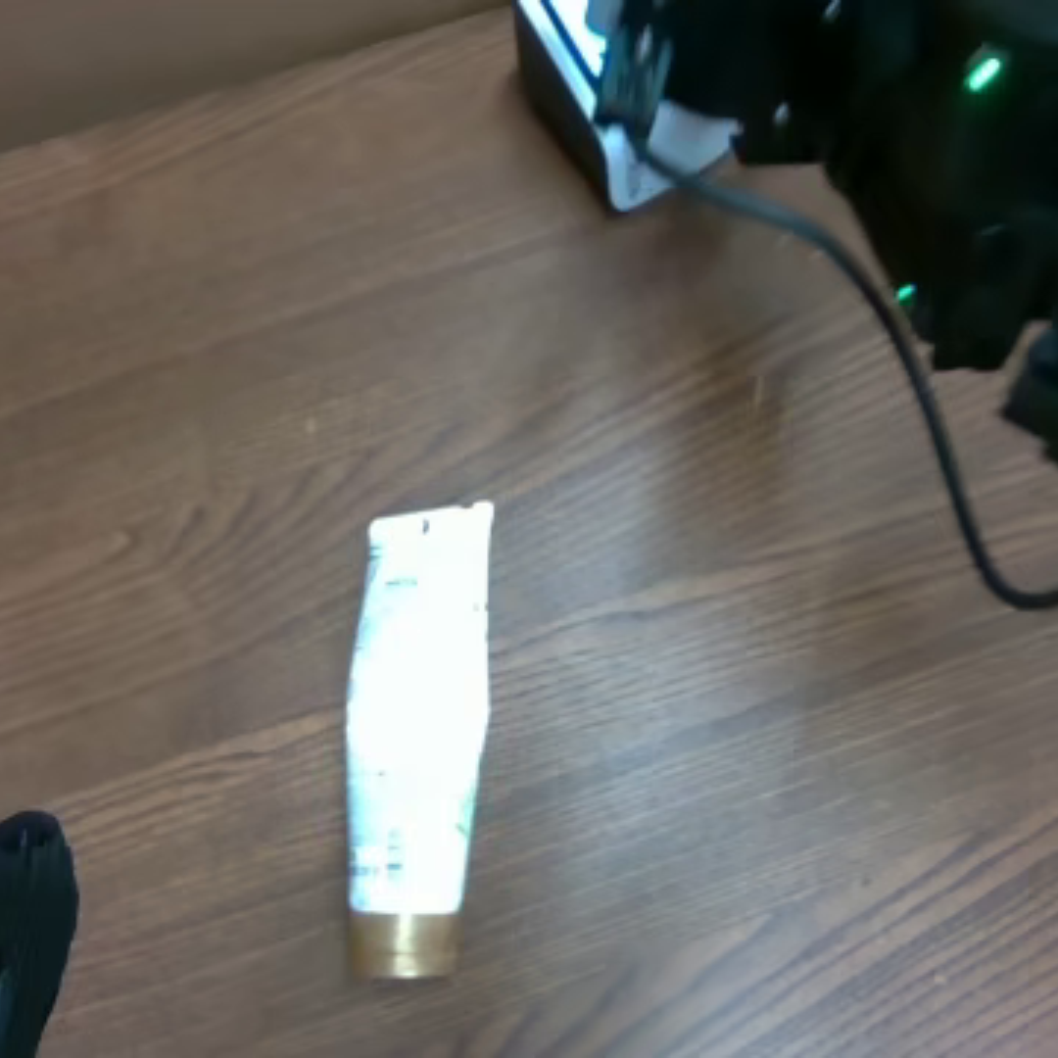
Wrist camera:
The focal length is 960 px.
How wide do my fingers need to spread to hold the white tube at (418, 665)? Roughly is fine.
I'd estimate 6 centimeters.
